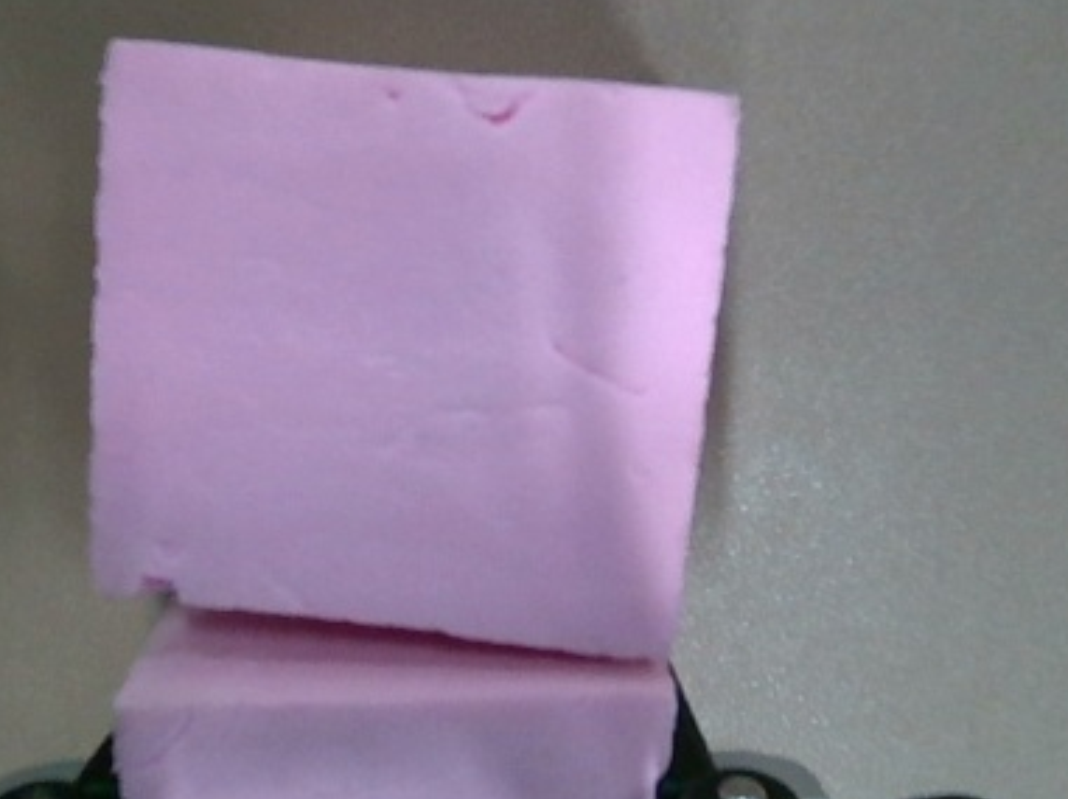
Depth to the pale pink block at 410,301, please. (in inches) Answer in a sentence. I'd say 4.3 in.
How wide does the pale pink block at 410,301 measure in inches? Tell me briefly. About 2.5 in, judging by the image.
